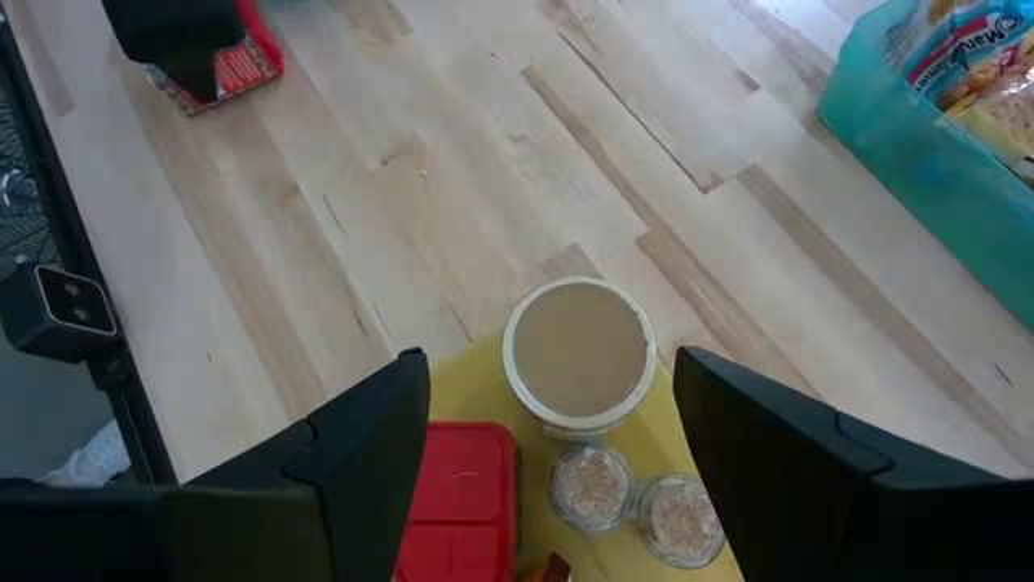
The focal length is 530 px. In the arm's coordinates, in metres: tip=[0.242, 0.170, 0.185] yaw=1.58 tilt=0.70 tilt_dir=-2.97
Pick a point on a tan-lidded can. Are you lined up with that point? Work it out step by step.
Tan-lidded can: at (580, 356)
Where the gripper would land, going straight down: (573, 417)
Gap right in the image ≈ 0.003 m
Gap up in the image ≈ 0.023 m
Image right, in the arm's axes = (cos(yaw), sin(yaw)) = (cos(1.58), sin(1.58)) = (-0.009, 1.000)
Image up, in the arm's axes = (-sin(yaw), cos(yaw)) = (-1.000, -0.009)
Move = gap right × image right + gap up × image up = 0.003 × (-0.009, 1.000) + 0.023 × (-1.000, -0.009) = (-0.023, 0.003) m
New position = tip + move = (0.242, 0.170) + (-0.023, 0.003) = (0.219, 0.173) m
Distance to move = √((-0.023)² + 0.003²) = 0.023 m
Lined up (within 0.02 m)? 0.023 ≥ 0.02, so no
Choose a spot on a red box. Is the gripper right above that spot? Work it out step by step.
Red box: at (461, 487)
Where the gripper would land, going straight down: (573, 417)
Gap right in the image ≈ -0.046 m
Gap up in the image ≈ -0.025 m
Image right, in the arm's axes = (cos(yaw), sin(yaw)) = (cos(1.58), sin(1.58)) = (-0.009, 1.000)
Image up, in the arm's axes = (-sin(yaw), cos(yaw)) = (-1.000, -0.009)
Move = gap right × image right + gap up × image up = -0.046 × (-0.009, 1.000) + (-0.025) × (-1.000, -0.009) = (0.025, -0.046) m
New position = tip + move = (0.242, 0.170) + (0.025, -0.046) = (0.267, 0.124) m
Distance to move = √(0.025² + (-0.046)²) = 0.052 m
Lined up (within 0.02 m)? 0.052 ≥ 0.02, so no
